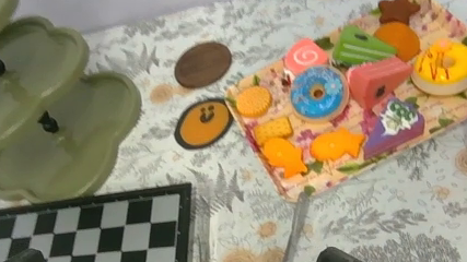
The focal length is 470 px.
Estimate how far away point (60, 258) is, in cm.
61.2
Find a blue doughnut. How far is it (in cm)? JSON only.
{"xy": [318, 86], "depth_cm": 57.0}
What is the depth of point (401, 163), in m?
0.530
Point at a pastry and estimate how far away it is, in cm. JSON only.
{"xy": [446, 64], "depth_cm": 53.3}
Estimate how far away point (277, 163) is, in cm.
57.0
